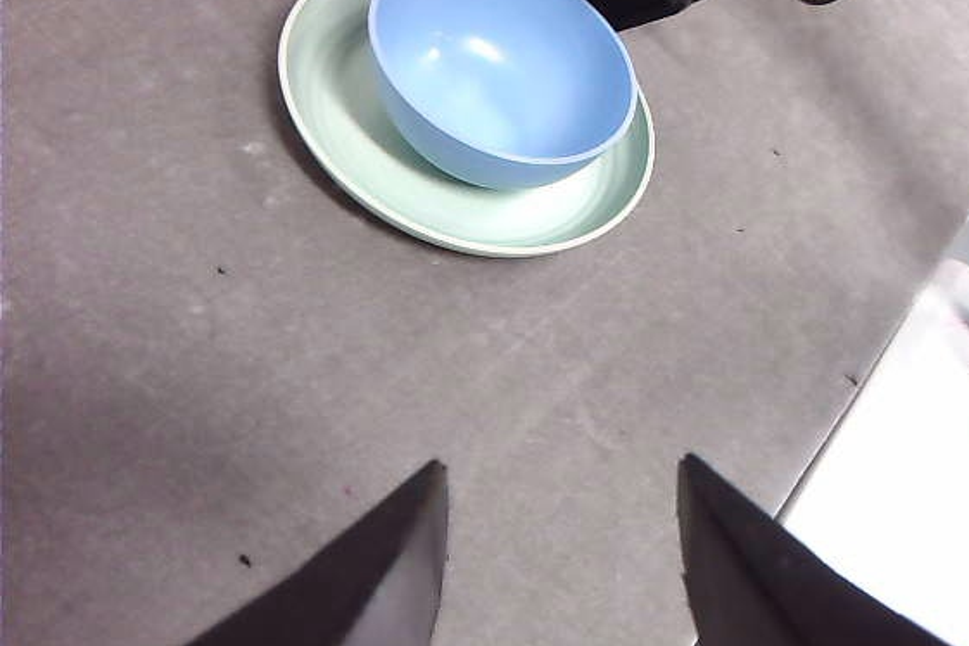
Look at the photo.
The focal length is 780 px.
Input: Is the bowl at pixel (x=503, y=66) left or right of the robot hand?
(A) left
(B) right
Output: A
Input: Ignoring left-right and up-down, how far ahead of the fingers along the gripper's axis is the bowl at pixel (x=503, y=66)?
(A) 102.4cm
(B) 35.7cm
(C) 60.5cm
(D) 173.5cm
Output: B
